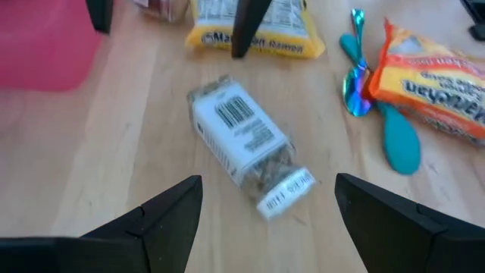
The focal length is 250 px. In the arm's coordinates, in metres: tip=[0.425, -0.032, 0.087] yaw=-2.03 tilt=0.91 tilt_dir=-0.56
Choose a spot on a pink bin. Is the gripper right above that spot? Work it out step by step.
Pink bin: at (49, 36)
Going straight down, the gripper lands at: (243, 225)
Gap right in the image ≈ -0.144 m
Gap up in the image ≈ 0.107 m
Image right, in the arm's axes = (cos(yaw), sin(yaw)) = (cos(-2.03), sin(-2.03)) = (-0.443, -0.896)
Image up, in the arm's axes = (-sin(yaw), cos(yaw)) = (0.896, -0.443)
Move = gap right × image right + gap up × image up = -0.144 × (-0.443, -0.896) + 0.107 × (0.896, -0.443) = (0.160, 0.082) m
New position = tip + move = (0.425, -0.032) + (0.160, 0.082) = (0.585, 0.050) m
Length of the move = √(0.160² + 0.082²) = 0.180 m
Lined up (within 0.02 m)? 0.180 ≥ 0.02, so no
